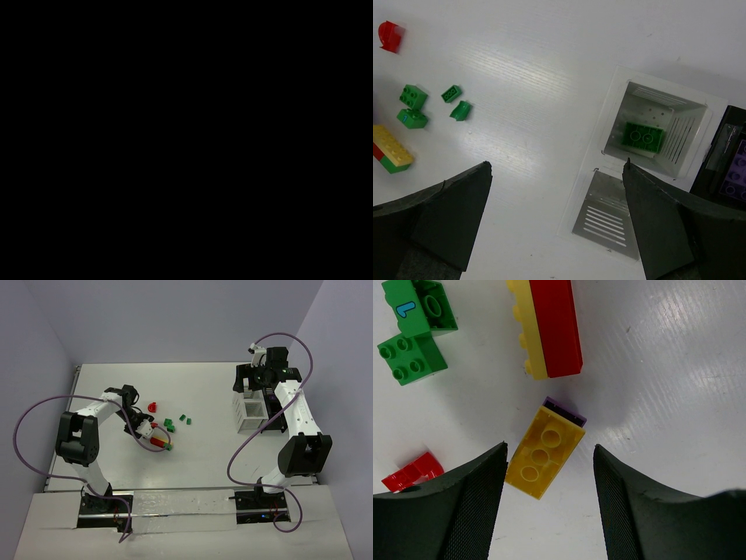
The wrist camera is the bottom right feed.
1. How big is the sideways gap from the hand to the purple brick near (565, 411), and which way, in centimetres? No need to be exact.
1 centimetre right
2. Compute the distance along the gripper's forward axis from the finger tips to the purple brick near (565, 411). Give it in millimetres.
about 19 millimetres
